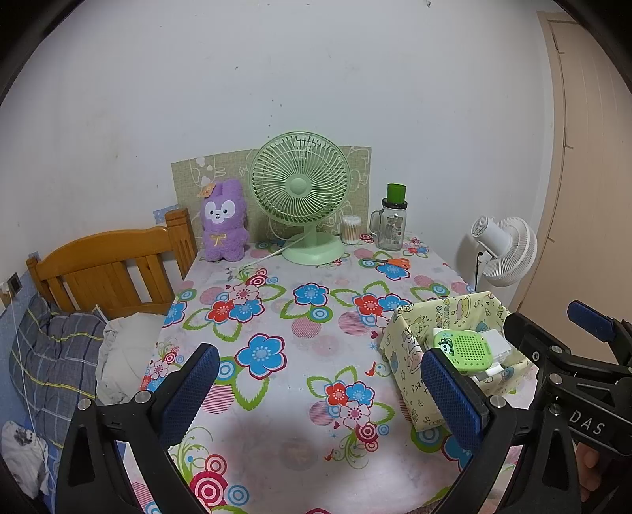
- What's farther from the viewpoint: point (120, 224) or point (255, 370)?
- point (120, 224)
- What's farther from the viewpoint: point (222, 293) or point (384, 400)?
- point (222, 293)
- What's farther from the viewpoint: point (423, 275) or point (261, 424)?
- point (423, 275)
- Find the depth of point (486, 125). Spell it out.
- sixty-four centimetres
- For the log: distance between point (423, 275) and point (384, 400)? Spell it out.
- thirty-six centimetres
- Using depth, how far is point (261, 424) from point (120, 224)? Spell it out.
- seventy-seven centimetres
